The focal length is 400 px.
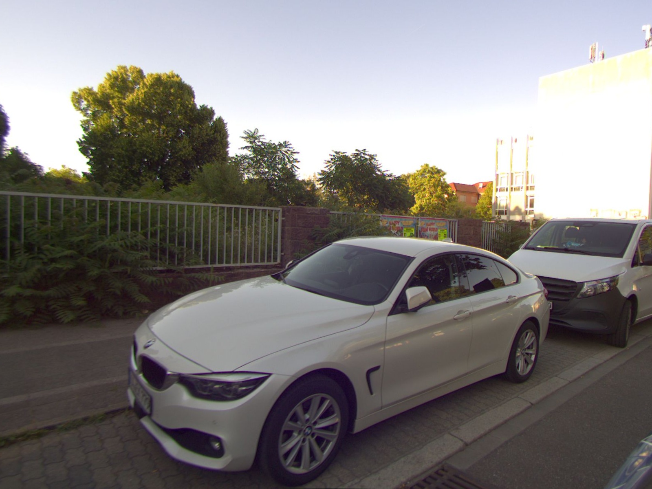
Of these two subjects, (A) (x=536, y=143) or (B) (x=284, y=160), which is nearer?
(B) (x=284, y=160)

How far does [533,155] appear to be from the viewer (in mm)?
61704

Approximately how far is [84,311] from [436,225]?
29.1 ft

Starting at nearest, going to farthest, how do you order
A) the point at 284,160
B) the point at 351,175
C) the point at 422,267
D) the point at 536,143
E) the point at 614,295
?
the point at 422,267 < the point at 614,295 < the point at 351,175 < the point at 284,160 < the point at 536,143

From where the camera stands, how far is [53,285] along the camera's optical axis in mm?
5484

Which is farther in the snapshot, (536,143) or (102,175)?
(536,143)

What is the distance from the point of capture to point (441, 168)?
72.6 meters

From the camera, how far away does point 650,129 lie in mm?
43895

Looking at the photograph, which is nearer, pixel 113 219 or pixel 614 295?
pixel 614 295

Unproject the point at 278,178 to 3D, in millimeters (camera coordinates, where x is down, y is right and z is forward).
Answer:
(-3757, -2750, 23819)

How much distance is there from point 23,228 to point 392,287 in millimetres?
4942

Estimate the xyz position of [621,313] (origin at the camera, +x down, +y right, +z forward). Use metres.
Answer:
(0.89, 4.00, 5.46)

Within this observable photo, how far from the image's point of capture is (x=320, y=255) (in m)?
4.21

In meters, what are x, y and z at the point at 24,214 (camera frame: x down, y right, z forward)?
(-0.38, -4.03, 5.43)

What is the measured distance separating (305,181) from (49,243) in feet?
66.0

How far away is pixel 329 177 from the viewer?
2134cm

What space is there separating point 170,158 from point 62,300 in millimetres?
43847

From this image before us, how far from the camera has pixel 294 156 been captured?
2405cm

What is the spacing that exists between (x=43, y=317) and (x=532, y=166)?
67.7m

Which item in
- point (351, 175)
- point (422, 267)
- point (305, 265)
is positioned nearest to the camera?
point (422, 267)

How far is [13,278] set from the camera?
5077 millimetres

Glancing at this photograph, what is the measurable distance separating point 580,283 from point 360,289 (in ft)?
11.2

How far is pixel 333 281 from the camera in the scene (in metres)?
4.52
